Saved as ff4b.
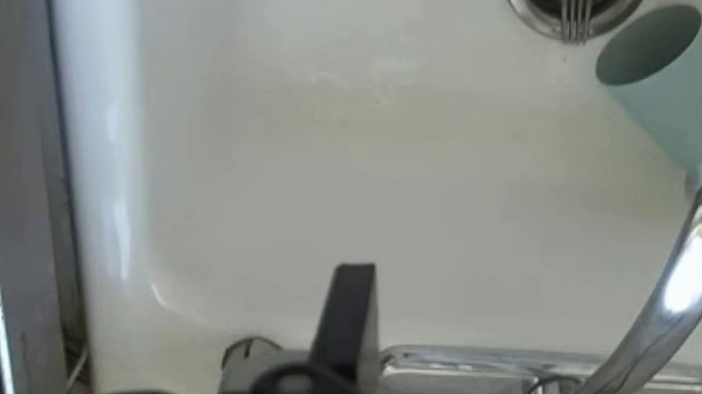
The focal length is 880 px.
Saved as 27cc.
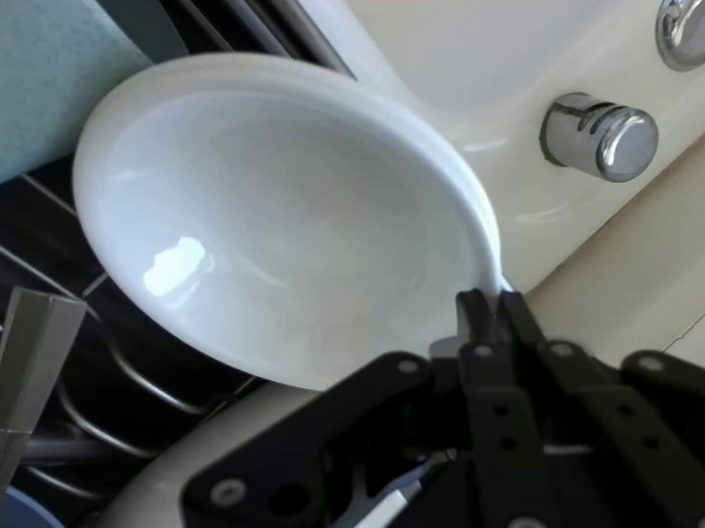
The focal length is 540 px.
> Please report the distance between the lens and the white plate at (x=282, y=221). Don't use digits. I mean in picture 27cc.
one hundred eighty-two millimetres
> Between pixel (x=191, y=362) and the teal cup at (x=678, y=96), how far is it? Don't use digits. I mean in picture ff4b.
three hundred eighty-eight millimetres
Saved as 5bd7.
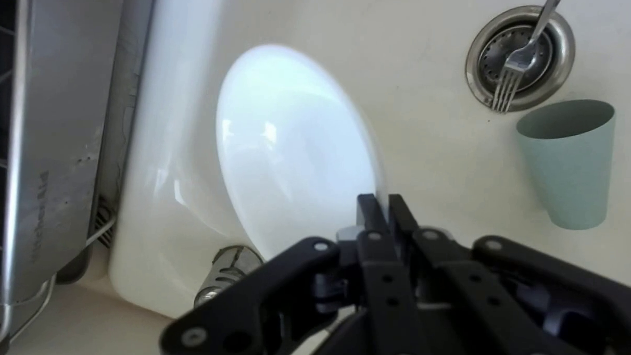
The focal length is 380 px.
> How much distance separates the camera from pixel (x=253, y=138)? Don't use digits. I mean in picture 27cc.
one hundred fifty-one millimetres
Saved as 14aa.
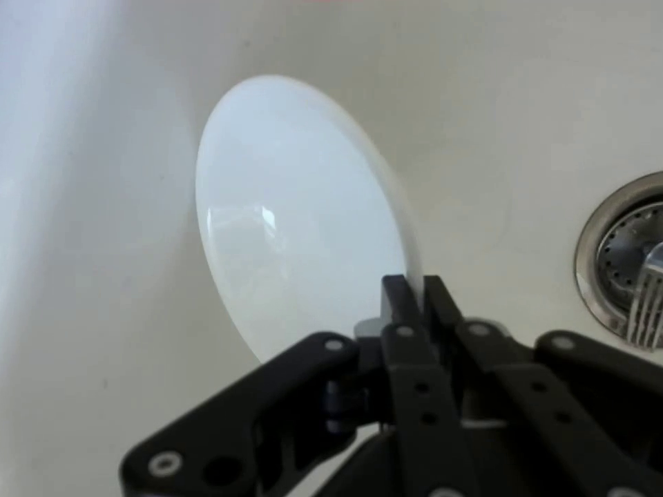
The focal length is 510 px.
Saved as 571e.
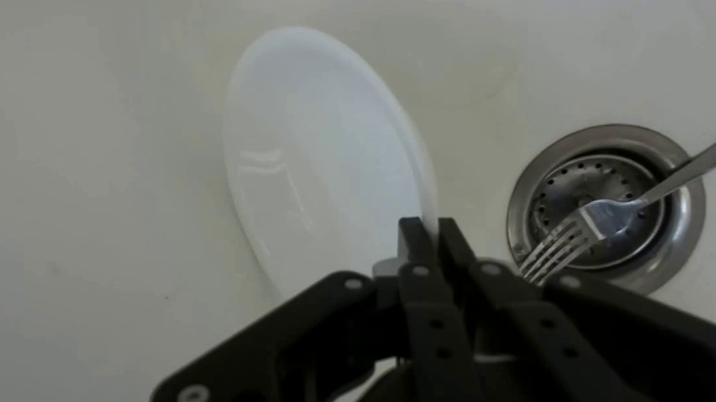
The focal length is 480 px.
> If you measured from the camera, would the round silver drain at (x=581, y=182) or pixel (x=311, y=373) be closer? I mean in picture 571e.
pixel (x=311, y=373)
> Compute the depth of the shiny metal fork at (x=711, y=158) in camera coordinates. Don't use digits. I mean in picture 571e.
two hundred seventy-four millimetres
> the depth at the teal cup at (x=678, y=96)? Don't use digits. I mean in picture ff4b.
six hundred twelve millimetres
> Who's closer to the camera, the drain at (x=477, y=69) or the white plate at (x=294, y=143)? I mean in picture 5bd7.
the white plate
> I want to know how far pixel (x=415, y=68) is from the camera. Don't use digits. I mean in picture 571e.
two hundred sixty-four millimetres
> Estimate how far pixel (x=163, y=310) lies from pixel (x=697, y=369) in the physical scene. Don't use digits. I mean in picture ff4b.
three hundred fifty-nine millimetres
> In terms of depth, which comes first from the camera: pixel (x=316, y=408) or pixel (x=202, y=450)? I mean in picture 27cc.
pixel (x=316, y=408)
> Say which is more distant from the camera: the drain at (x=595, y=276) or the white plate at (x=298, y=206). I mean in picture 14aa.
the drain
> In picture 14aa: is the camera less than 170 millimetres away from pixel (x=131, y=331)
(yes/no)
no
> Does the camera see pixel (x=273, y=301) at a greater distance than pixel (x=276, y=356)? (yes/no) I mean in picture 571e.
yes
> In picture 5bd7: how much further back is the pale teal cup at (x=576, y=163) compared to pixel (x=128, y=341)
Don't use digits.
sixty-three millimetres
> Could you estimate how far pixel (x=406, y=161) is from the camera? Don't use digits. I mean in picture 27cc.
one hundred thirty-nine millimetres
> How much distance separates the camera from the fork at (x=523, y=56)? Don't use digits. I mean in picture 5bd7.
four hundred twenty-four millimetres
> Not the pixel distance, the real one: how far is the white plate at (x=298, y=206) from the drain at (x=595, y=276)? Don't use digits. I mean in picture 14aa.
two hundred twenty-five millimetres
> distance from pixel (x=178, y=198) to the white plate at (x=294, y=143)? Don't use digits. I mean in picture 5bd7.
one hundred fifty-six millimetres
